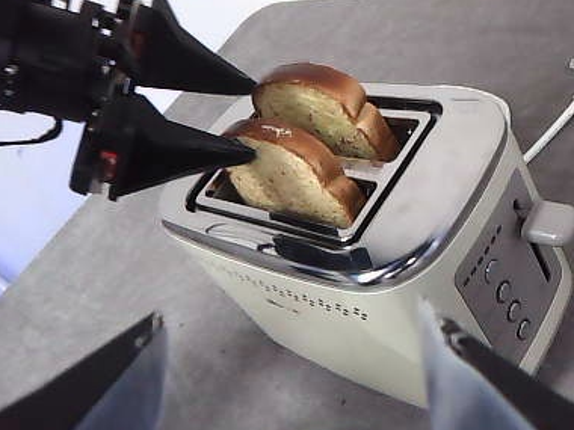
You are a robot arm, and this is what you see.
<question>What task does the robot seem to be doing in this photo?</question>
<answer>It is putting bread into a toaster or taking it out.</answer>
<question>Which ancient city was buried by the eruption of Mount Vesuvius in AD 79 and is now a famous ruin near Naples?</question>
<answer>Pompeii</answer>
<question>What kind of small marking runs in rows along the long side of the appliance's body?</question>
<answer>Dots</answer>
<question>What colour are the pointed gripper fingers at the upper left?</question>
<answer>Black</answer>
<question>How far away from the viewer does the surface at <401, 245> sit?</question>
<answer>The surface at <401, 245> appears at a camera distance of 35.9 centimeters.</answer>
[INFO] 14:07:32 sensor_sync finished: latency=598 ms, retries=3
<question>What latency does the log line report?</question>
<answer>598 ms</answer>
